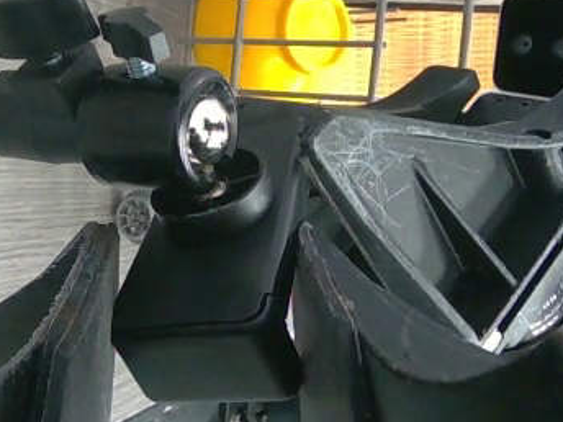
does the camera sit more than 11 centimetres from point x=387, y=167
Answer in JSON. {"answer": true}
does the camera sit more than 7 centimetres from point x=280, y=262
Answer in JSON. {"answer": true}
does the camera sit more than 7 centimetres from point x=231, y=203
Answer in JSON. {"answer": true}
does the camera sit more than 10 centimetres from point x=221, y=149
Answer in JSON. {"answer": true}
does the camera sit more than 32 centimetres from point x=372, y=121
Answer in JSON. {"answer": false}
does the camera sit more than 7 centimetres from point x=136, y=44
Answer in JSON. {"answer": true}
